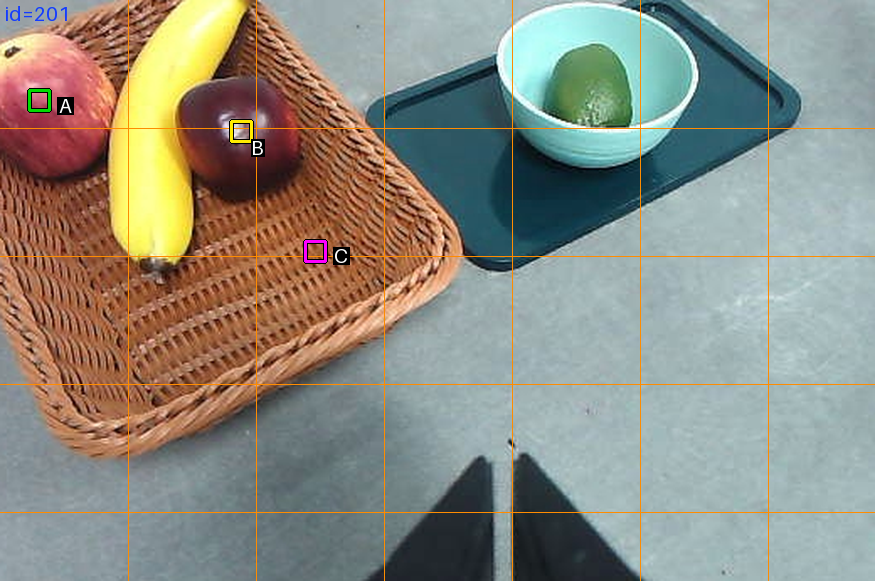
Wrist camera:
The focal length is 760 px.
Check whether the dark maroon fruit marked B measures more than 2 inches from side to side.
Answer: Yes.
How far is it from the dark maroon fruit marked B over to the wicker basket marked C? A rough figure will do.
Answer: 3 inches.
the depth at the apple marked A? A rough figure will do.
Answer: 16 inches.
